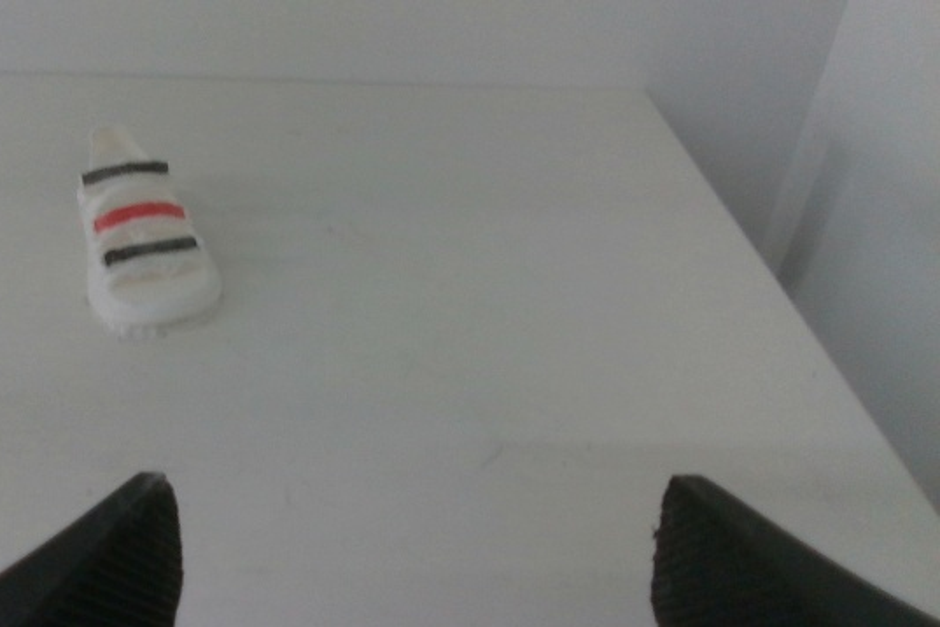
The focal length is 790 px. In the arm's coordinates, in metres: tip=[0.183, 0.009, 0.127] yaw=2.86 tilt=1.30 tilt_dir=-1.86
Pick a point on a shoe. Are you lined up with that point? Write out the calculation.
Shoe: pixel (146, 251)
Spot straight below the gripper: below the picture
Offset right in the picture ≈ -0.109 m
Offset up in the picture ≈ 0.225 m
Picture right, in the arm's axes = (cos(yaw), sin(yaw)) = (cos(2.86), sin(2.86)) = (-0.961, 0.278)
Picture up, in the arm's axes = (-sin(yaw), cos(yaw)) = (-0.278, -0.961)
Move = offset right · picture right + offset up · picture up = -0.109 · (-0.961, 0.278) + 0.225 · (-0.278, -0.961) = (0.042, -0.247) m
New position = tip + move = (0.183, 0.009) + (0.042, -0.247) = (0.225, -0.238) m
Length of the move = √(0.042² + (-0.247)²) = 0.251 m
Lined up (within 0.02 m)? 0.251 ≥ 0.02, so no
